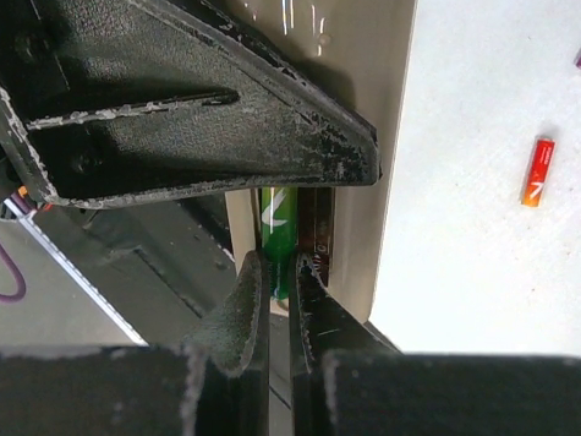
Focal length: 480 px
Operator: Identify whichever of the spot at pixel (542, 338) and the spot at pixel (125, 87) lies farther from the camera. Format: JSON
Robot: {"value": "spot at pixel (542, 338)"}
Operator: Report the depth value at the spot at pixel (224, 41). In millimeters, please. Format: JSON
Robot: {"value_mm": 96}
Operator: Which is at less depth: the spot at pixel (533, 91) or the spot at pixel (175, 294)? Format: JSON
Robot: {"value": "spot at pixel (533, 91)"}
